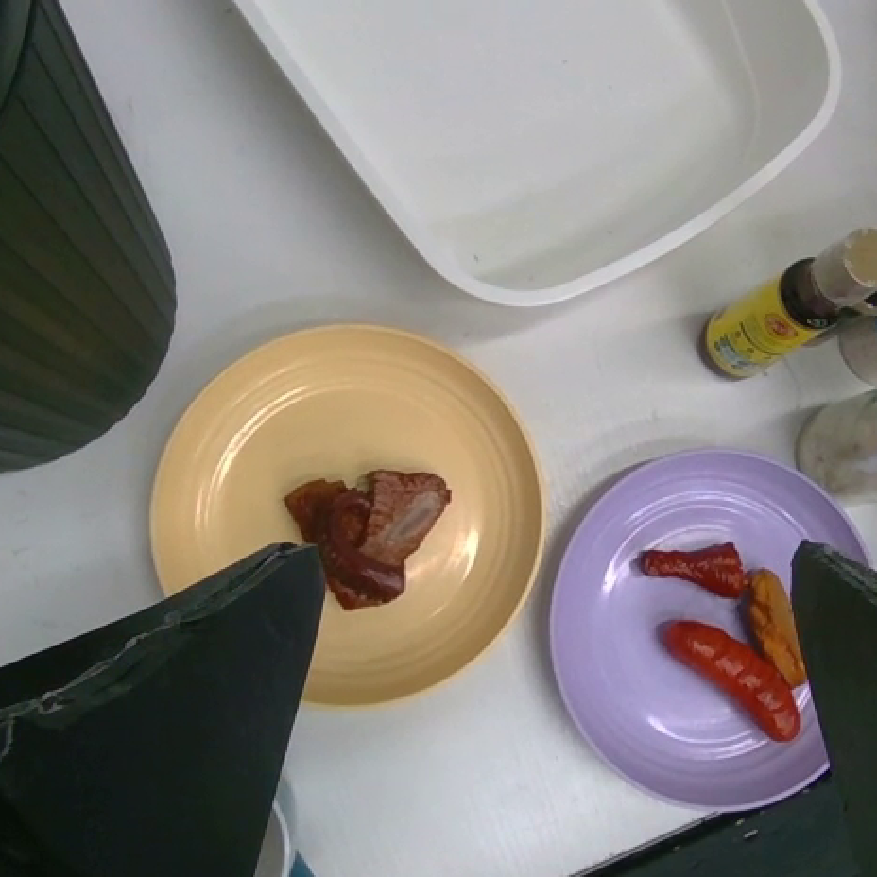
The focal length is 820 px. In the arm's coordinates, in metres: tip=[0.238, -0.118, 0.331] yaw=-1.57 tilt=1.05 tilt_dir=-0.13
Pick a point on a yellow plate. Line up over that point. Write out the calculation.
Yellow plate: pixel (240, 418)
Where the gripper would land: (437, 582)
Offset right in the image: about -0.106 m
Offset up in the image: about 0.084 m
Image right, in the arm's axes = (cos(yaw), sin(yaw)) = (cos(-1.57), sin(-1.57)) = (0.001, -1.000)
Image up, in the arm's axes = (-sin(yaw), cos(yaw)) = (1.000, 0.001)
Move = offset right * image right + offset up * image up = -0.106 * (0.001, -1.000) + 0.084 * (1.000, 0.001) = (0.084, 0.106) m
New position = tip + move = (0.238, -0.118) + (0.084, 0.106) = (0.322, -0.012) m
Length of the move = sqrt(0.084^2 + 0.106^2) = 0.135 m
Already lined up (within 0.02 m)? 0.135 >= 0.02, so no
